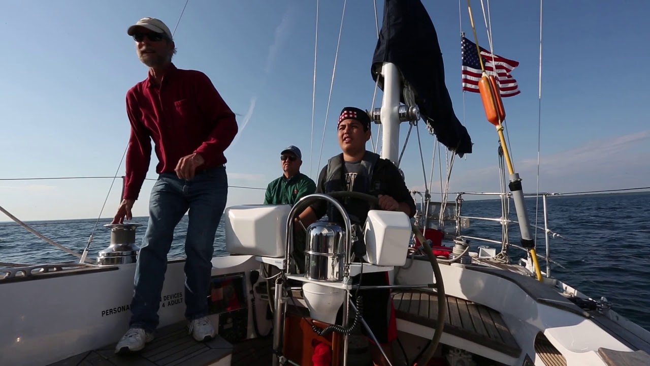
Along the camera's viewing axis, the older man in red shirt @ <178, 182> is 1.94 m out.
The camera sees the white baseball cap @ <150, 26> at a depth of 1.78 m.
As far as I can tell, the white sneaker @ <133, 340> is 1.66 m from the camera.
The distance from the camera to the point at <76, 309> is 1.71 m.
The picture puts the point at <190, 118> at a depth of 1.96 m.
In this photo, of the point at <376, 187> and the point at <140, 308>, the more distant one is the point at <376, 187>.
